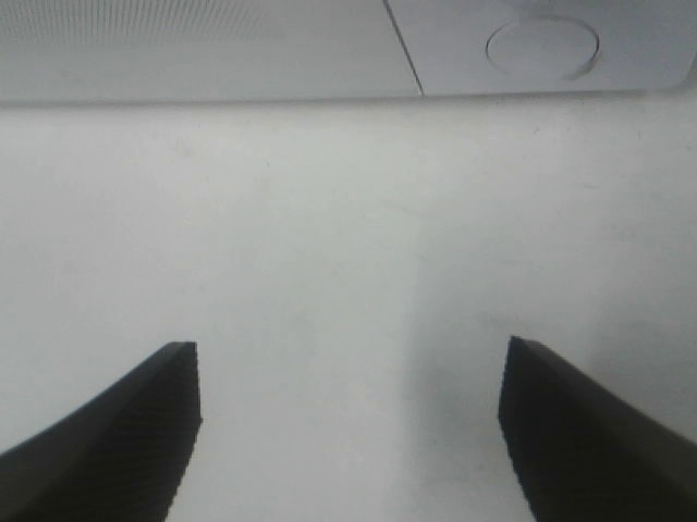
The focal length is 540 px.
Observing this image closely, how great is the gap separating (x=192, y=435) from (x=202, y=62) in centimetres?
16.4

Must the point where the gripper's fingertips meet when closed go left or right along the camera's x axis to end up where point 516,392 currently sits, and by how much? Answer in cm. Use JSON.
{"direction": "right", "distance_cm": 3.4}

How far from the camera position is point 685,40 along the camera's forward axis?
17.0 cm

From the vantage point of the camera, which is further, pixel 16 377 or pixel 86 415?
pixel 16 377

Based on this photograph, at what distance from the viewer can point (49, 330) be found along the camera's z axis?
11.17 inches

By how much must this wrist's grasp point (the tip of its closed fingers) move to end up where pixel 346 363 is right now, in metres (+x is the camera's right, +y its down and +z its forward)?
(-0.001, 0.020, 0.106)

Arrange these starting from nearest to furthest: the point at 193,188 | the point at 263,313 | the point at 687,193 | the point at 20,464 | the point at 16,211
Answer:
the point at 20,464 < the point at 687,193 < the point at 263,313 < the point at 193,188 < the point at 16,211

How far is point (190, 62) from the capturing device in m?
0.230

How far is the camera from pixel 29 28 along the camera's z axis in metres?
0.223

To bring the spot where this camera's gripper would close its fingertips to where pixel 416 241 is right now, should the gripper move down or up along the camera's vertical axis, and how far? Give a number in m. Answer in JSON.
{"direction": "up", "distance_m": 0.030}

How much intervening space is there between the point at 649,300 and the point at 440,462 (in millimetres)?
96

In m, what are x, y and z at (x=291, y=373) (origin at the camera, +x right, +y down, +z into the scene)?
(-0.025, 0.057, 0.233)

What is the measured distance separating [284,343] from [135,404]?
0.150 m

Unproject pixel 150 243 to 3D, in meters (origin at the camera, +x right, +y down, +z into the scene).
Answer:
(-0.101, 0.002, 0.279)

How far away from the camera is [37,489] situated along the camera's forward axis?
0.065m

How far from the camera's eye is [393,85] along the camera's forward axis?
0.220 meters

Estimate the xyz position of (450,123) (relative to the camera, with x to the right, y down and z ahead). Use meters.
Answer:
(0.045, -0.052, 0.242)

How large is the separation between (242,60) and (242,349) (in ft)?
0.408

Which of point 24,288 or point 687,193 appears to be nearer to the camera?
point 687,193

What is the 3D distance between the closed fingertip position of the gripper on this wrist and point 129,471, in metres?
0.049

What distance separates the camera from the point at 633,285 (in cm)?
19.9

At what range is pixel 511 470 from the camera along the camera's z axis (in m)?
0.195

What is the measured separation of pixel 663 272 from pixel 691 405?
0.046 meters

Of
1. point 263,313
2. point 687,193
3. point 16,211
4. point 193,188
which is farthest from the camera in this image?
point 16,211

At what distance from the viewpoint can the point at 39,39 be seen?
0.759ft

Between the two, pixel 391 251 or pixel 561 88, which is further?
pixel 391 251

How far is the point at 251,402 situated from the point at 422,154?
0.432 feet
